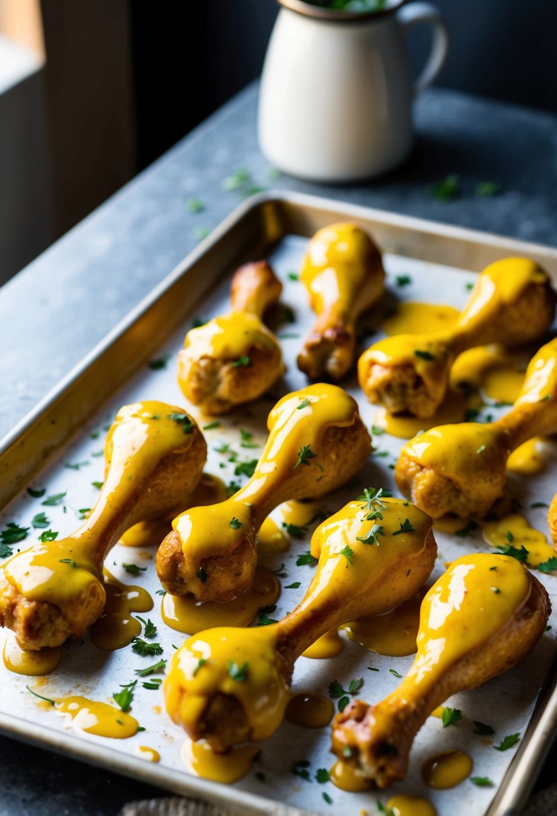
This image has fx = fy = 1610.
Report the depth value at the browned crispy chicken piece at (302, 626).
Approximately 57.5 cm.
Is the distance from the camera to pixel (504, 431) greater than the distance to pixel (80, 328)?
No.
From the camera, how far is pixel (130, 537)?
Approximately 65.1 cm.
Compute the depth of pixel (201, 696) in camera coordinates.
Approximately 54.5 cm.
